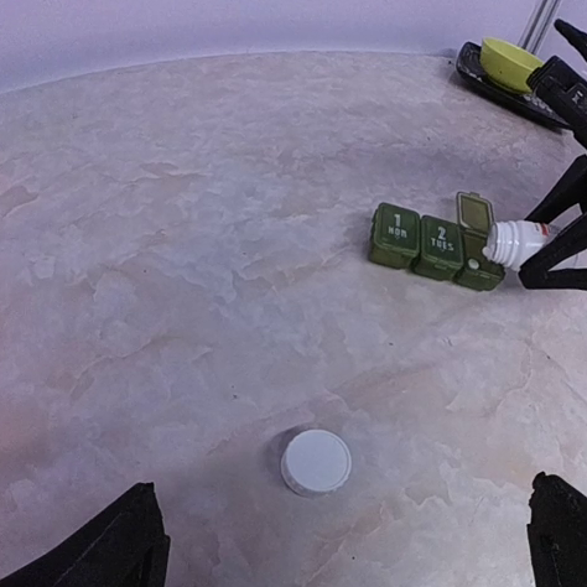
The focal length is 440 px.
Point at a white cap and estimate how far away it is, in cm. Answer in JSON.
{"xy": [316, 460], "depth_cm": 17.9}
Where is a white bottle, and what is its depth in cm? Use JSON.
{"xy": [514, 242], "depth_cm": 25.1}
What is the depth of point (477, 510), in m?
0.19
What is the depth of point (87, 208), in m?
0.25
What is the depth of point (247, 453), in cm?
18.5
